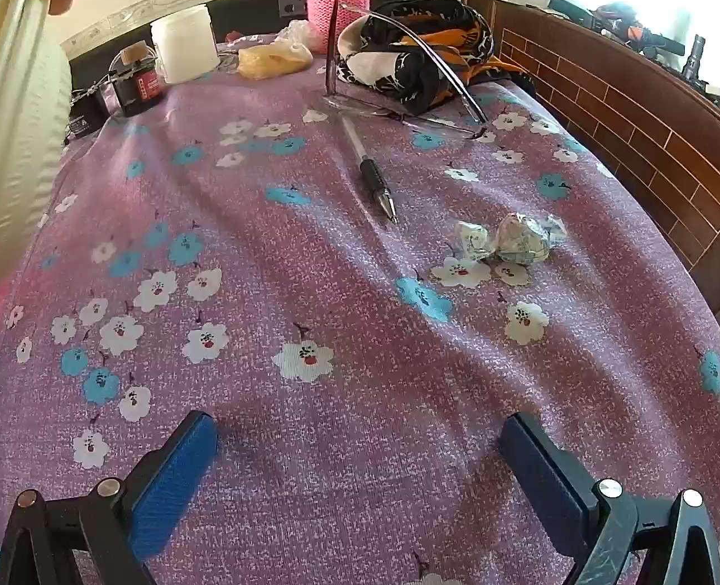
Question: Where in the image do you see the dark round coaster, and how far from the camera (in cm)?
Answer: I can't answer that: there isn't a dark round coaster in the photo.

